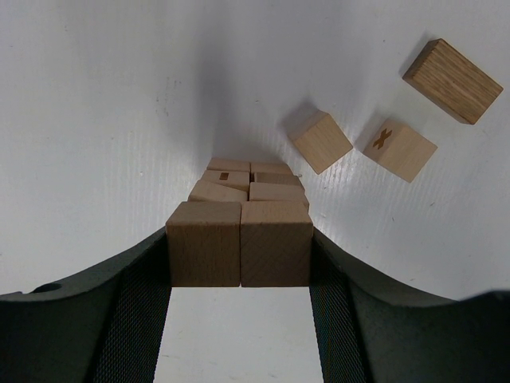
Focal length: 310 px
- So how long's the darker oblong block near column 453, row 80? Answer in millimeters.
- 61 millimeters
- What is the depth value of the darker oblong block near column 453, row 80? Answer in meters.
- 0.209 meters
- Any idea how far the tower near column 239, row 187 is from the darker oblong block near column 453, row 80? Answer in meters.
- 0.162 meters
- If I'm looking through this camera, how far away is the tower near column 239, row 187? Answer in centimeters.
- 18.4 centimeters
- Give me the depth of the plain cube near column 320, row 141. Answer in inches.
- 8.0 inches
